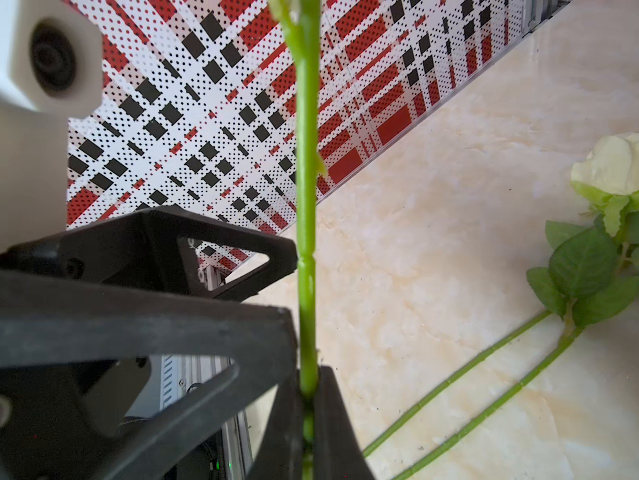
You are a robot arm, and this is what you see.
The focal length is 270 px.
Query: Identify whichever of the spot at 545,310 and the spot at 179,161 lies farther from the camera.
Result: The spot at 179,161.
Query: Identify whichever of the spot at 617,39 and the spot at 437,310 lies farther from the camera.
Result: The spot at 617,39.
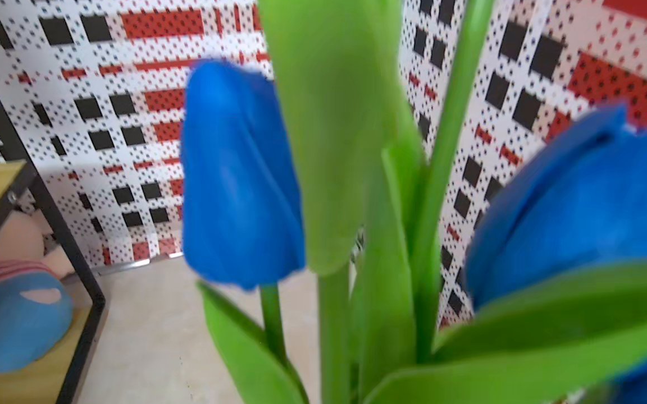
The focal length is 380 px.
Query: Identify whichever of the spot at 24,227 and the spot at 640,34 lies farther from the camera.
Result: The spot at 24,227.
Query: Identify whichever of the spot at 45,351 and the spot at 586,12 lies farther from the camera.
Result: The spot at 45,351.
